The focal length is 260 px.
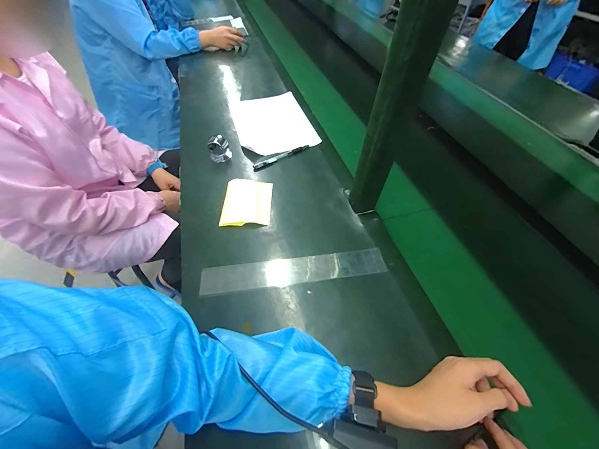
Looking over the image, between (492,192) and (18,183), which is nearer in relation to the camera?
(18,183)

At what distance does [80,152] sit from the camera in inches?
25.34

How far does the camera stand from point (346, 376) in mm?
311

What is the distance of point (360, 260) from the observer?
18.55 inches

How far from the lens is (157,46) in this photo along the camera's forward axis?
1.08 metres

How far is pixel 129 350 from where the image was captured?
223mm

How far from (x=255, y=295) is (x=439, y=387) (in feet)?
0.92

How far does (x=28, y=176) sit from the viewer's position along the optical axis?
20.83 inches

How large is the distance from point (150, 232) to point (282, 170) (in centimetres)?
41.0

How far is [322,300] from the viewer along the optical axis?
1.402 ft

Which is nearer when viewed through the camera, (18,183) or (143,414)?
(143,414)

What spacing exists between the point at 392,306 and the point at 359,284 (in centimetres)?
6.0

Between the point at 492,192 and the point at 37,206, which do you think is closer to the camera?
the point at 37,206

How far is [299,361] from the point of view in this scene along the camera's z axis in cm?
30.5

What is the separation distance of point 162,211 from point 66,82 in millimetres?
401

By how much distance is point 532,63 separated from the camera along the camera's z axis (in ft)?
5.44

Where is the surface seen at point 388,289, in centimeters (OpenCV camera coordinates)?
(14.9, 11.0, 43.7)

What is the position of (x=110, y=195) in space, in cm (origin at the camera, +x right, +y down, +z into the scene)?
(-49.8, -7.7, 68.5)

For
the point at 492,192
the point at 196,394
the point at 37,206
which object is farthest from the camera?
the point at 492,192

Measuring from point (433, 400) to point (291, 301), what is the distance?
0.22 meters

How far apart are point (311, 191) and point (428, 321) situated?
334 mm

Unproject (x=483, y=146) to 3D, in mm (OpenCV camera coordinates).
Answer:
(702, -298, 995)

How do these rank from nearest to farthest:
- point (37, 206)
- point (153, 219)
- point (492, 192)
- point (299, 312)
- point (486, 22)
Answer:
point (299, 312)
point (37, 206)
point (492, 192)
point (153, 219)
point (486, 22)
